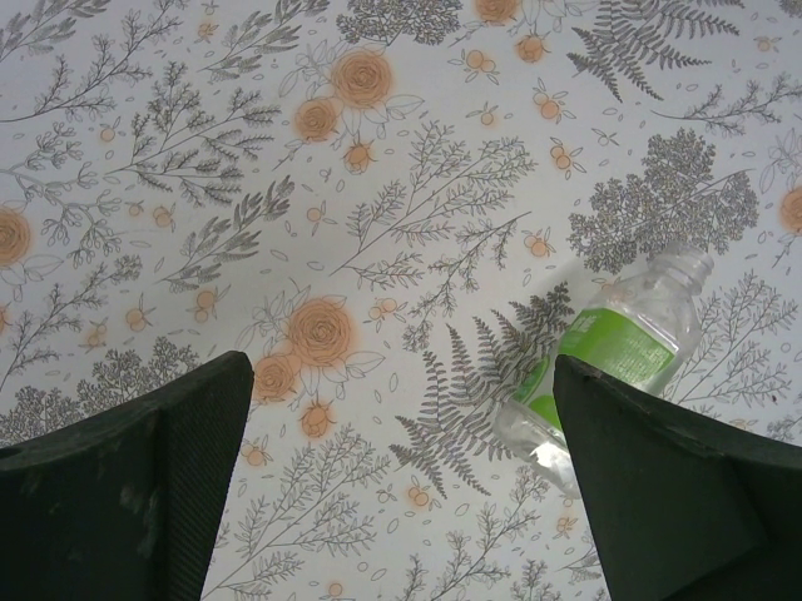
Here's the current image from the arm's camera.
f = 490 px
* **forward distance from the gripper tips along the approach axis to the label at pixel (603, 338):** 7.7 centimetres
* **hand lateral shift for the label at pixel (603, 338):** right: 11.1 centimetres
